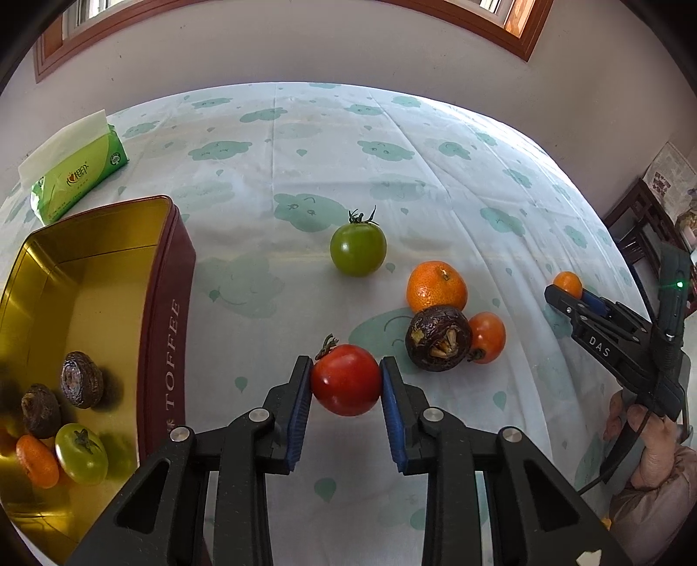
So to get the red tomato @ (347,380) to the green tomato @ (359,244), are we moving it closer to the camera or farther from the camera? farther
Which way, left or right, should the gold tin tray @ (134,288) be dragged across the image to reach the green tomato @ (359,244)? right
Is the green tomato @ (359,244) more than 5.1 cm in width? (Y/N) N
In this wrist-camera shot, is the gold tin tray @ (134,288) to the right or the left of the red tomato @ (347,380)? left
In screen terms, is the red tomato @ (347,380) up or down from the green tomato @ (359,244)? down
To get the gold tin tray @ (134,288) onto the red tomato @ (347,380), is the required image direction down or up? down
